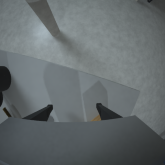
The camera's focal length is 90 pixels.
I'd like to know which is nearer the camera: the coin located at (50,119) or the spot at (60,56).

The coin located at (50,119)

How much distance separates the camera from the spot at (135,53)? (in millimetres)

834 millimetres

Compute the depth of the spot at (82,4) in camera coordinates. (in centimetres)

72.3 centimetres

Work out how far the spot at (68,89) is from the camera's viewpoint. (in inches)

7.7 inches

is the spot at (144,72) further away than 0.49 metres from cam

Yes

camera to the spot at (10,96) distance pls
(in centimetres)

18.8 centimetres

